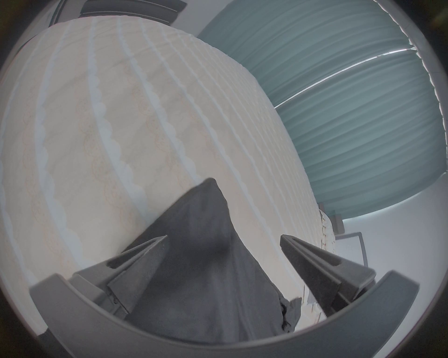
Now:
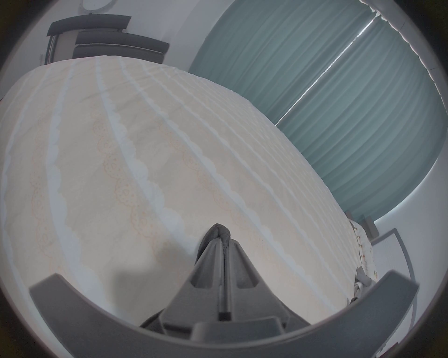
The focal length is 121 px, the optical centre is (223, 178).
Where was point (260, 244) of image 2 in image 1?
[237, 192]
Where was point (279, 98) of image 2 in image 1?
[286, 82]
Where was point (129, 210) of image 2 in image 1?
[165, 154]
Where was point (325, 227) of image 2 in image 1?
[291, 204]
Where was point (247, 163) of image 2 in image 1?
[239, 137]
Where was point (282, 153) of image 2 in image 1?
[272, 135]
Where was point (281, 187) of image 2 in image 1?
[262, 162]
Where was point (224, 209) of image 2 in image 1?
[219, 165]
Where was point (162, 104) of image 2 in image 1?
[181, 77]
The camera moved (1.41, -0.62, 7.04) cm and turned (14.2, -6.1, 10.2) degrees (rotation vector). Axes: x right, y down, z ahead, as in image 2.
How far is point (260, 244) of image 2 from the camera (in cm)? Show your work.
In image 1: (237, 192)
Lens distortion: too large to triangulate
Depth by eye ~ 12.2 cm
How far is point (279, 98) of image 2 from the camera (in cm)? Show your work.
In image 1: (286, 82)
Lens distortion: too large to triangulate
Depth by eye ~ 107.1 cm
